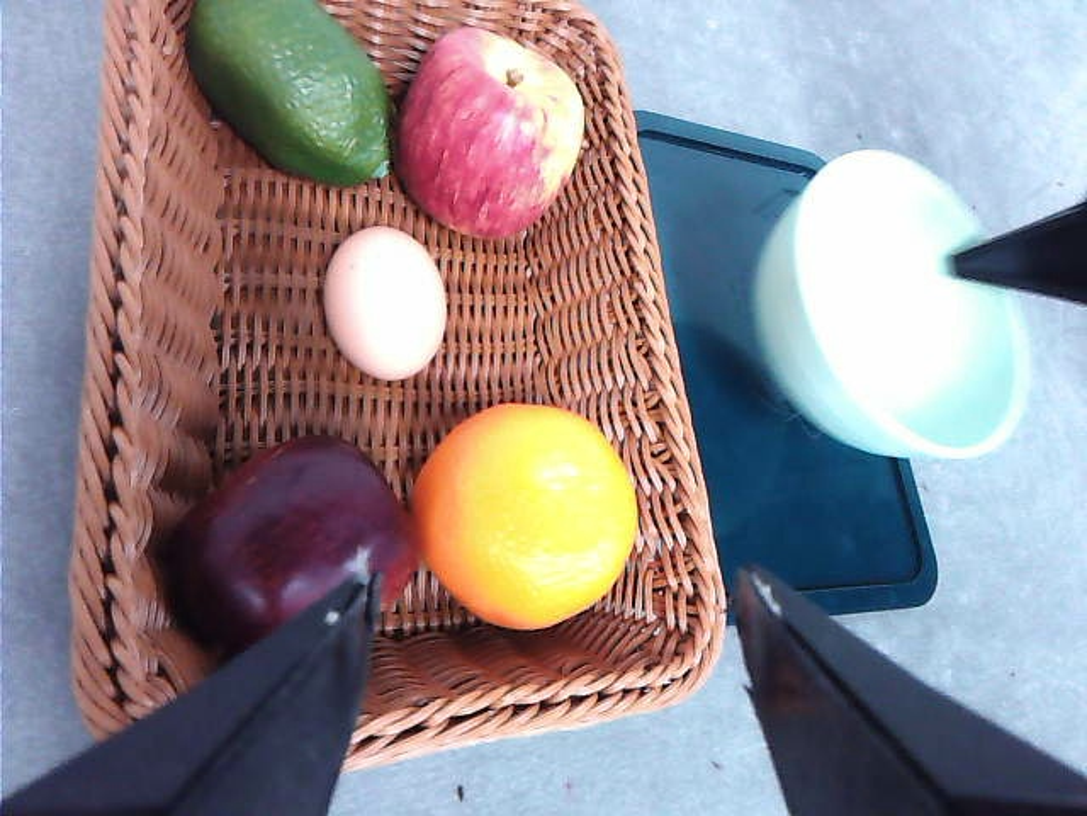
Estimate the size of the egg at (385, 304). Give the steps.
Actual span ~ 5.6 cm
Edge pixels: (385, 228), (385, 378)
Span in pixels = 378 - 228 = 150 px
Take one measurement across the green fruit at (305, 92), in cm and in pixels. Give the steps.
Actual span ~ 6.5 cm
Edge pixels: (204, 92), (386, 92)
Span in pixels = 386 - 204 = 182 px
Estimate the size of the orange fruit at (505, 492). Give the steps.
Actual span ~ 7.3 cm
Edge pixels: (449, 436), (605, 592)
Span in pixels = sqrt((605 - 449)**2 + (592 - 436)**2) = 221 px
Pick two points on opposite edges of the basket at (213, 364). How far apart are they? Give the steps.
Actual span ~ 19.5 cm
Edge pixels: (85, 384), (681, 384)
Span in pixels = 681 - 85 = 596 px
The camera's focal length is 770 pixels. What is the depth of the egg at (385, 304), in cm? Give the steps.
Distance from the camera = focal length * actual span / span in pixels = 770 * 5.6 / 150 = 28.7 cm
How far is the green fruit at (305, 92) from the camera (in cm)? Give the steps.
Distance from the camera = focal length * actual span / span in pixels = 770 * 6.5 / 182 = 27.5 cm
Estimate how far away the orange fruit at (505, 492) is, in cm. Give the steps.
Distance from the camera = focal length * actual span / span in pixels = 770 * 7.3 / 221 = 25.4 cm
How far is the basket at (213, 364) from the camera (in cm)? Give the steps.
Distance from the camera = focal length * actual span / span in pixels = 770 * 19.5 / 596 = 25.2 cm
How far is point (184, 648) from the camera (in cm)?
21.7
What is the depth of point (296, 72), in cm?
27.0
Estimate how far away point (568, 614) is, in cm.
25.6
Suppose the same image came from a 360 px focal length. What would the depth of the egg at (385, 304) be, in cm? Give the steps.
Distance from the camera = focal length * actual span / span in pixels = 360 * 5.6 / 150 = 13.4 cm
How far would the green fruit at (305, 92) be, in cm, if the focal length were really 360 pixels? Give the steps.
Distance from the camera = focal length * actual span / span in pixels = 360 * 6.5 / 182 = 12.9 cm
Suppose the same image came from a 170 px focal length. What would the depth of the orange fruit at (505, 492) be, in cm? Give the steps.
Distance from the camera = focal length * actual span / span in pixels = 170 * 7.3 / 221 = 5.6 cm
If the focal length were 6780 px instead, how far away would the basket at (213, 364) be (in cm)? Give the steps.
Distance from the camera = focal length * actual span / span in pixels = 6780 * 19.5 / 596 = 221.8 cm
